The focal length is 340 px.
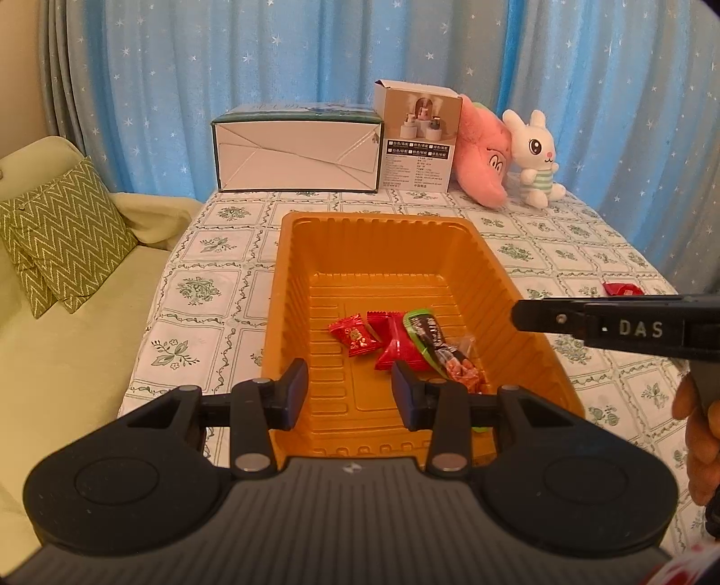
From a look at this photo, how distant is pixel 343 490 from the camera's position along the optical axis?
5.3 centimetres

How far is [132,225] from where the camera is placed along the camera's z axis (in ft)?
3.111

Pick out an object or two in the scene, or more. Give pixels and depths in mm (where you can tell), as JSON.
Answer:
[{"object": "green-edged snack stick packet", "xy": [439, 347], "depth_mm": 260}, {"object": "white rabbit plush", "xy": [536, 158], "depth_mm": 518}, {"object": "zigzag cushion", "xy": [59, 234]}, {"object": "orange plastic tray", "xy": [315, 279], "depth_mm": 370}, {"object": "pink plush", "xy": [484, 158], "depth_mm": 542}, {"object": "small product box", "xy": [419, 144], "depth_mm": 525}]

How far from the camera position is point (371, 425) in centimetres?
24.1

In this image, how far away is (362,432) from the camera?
236 mm

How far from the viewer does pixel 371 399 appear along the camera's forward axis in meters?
0.259

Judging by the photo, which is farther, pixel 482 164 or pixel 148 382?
pixel 482 164

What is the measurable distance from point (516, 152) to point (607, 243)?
9.71 inches

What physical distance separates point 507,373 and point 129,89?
1243 millimetres

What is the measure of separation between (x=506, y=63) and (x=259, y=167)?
1.987 ft

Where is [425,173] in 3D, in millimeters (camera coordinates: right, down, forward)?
(130, -195, 560)

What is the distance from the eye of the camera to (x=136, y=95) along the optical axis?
0.806 meters

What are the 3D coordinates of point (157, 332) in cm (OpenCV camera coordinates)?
(-19.0, 4.7, 28.8)

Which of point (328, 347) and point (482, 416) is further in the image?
point (328, 347)

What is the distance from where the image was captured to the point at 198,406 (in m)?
0.084

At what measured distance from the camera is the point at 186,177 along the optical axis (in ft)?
3.261

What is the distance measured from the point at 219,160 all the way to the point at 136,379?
37.9 centimetres

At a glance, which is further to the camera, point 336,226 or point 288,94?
point 288,94
